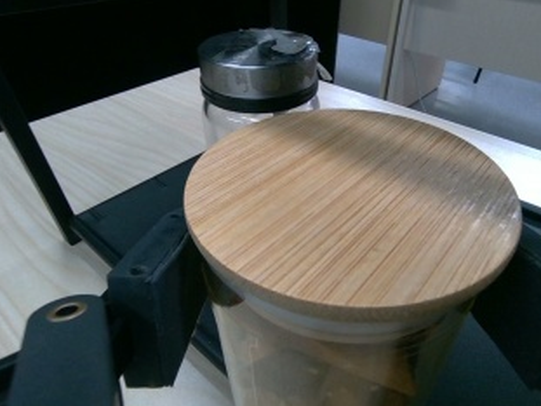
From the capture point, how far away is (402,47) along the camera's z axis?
61.97 inches

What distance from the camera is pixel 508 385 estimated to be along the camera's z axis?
0.515 ft

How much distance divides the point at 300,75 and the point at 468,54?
154.0cm

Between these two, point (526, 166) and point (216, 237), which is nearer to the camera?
point (216, 237)

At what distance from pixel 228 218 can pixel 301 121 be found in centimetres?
4.0

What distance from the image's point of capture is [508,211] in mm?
68

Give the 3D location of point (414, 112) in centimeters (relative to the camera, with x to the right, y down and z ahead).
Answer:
(15.6, -9.8, 39.7)

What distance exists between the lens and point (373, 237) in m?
0.06

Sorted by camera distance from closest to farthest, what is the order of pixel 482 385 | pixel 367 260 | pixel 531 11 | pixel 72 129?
pixel 367 260 < pixel 482 385 < pixel 72 129 < pixel 531 11

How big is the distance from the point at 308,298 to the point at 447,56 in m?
1.69

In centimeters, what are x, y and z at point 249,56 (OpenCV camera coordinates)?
(-0.8, -6.1, 15.9)

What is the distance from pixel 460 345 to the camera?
0.17m

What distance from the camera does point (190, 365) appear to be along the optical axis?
0.18 metres

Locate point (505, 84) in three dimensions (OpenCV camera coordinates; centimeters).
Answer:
(129.7, -65.5, 198.9)

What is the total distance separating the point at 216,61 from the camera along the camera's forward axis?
15.5 centimetres

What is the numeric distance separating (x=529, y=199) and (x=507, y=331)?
258mm

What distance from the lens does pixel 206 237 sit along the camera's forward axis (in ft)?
0.21

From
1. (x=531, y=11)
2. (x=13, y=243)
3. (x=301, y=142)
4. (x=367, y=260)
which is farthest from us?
(x=531, y=11)

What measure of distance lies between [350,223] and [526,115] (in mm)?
2077

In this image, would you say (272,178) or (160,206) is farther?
(160,206)

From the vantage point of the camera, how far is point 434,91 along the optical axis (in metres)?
1.92

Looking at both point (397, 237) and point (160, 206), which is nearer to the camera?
point (397, 237)

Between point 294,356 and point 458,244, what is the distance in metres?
0.03
